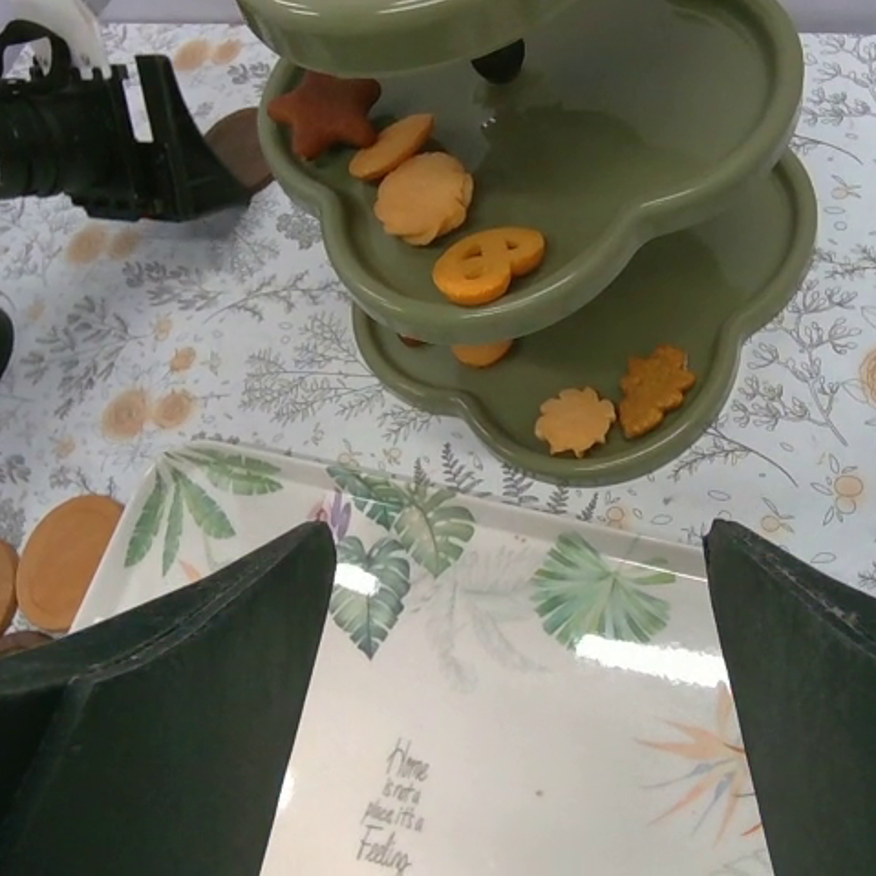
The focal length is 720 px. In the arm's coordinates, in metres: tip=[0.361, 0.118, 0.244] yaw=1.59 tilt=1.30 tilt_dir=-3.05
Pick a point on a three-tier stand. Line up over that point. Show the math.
Three-tier stand: pixel (670, 108)
Spot straight below the gripper: (652, 663)
Gap right in the picture ≈ 0.040 m
Gap up in the picture ≈ 0.204 m
Picture right, in the arm's axes = (cos(yaw), sin(yaw)) = (cos(1.59), sin(1.59)) = (-0.019, 1.000)
Picture up, in the arm's axes = (-sin(yaw), cos(yaw)) = (-1.000, -0.019)
Move = gap right × picture right + gap up × picture up = 0.040 × (-0.019, 1.000) + 0.204 × (-1.000, -0.019) = (-0.205, 0.036) m
Goal = tip + move = (0.361, 0.118) + (-0.205, 0.036) = (0.156, 0.154) m
Distance to move = √((-0.205)² + 0.036²) = 0.208 m
Lined up to begin with (within 0.02 m)? 0.208 ≥ 0.02, so no
